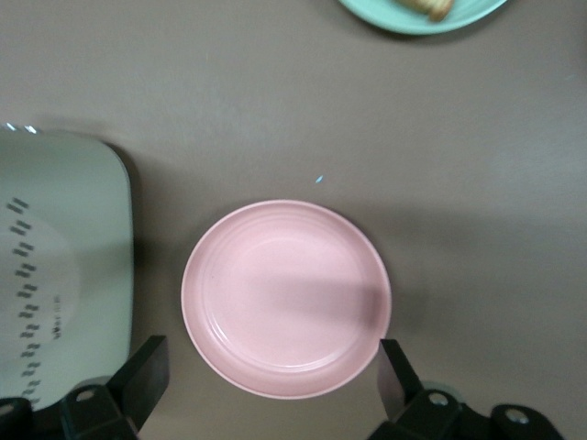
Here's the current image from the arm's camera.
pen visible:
Nope.
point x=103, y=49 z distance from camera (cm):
33.2
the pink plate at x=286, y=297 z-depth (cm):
35.7
